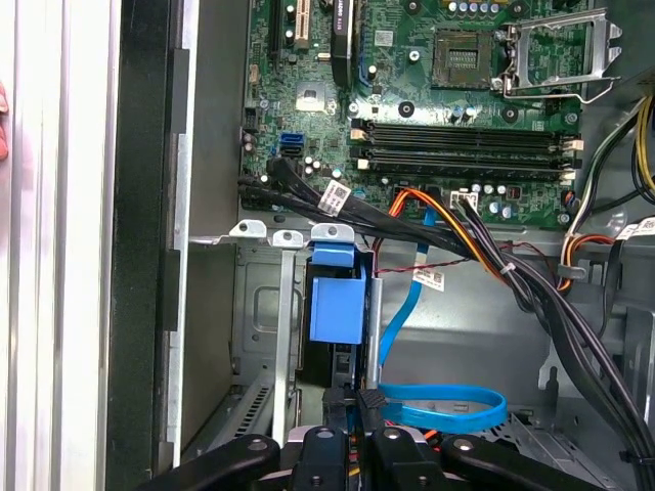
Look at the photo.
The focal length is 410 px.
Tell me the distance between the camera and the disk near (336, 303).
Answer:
16.5 cm
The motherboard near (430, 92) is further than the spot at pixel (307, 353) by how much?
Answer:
12.7 cm
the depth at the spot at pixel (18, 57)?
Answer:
33.4 cm
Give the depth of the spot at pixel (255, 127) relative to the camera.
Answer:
29.8 cm
